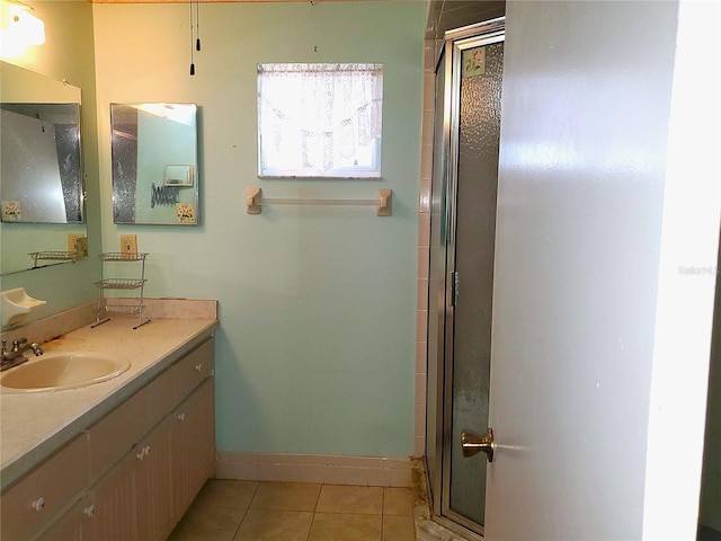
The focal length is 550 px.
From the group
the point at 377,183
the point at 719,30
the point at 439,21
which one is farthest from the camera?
the point at 377,183

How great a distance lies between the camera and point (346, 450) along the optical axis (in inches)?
110

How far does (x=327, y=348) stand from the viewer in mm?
2732

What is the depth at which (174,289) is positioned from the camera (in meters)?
2.72

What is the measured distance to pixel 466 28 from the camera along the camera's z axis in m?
2.08

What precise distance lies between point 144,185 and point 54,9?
80 cm

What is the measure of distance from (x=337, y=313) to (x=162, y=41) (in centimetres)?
154

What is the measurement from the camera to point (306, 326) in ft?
8.93

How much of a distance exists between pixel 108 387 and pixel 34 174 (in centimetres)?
98

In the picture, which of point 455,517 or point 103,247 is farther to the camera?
point 103,247

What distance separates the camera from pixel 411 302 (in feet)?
8.79

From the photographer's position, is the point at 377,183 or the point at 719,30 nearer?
the point at 719,30

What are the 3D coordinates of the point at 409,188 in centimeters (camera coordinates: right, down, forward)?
(23, -39, 262)

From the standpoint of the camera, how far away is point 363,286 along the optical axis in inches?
106

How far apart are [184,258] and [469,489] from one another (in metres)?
1.68

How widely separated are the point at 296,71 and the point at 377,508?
2.10 meters

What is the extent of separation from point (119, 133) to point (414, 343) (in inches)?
68.2

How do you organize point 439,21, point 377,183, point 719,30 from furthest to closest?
point 377,183 > point 439,21 > point 719,30

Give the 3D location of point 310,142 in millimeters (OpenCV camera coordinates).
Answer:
(-239, -610, 2621)

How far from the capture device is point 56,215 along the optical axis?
229cm

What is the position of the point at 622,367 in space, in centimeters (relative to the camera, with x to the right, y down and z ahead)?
(21, 8, 45)

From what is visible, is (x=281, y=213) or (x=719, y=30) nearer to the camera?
(x=719, y=30)

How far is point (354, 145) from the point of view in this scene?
261cm
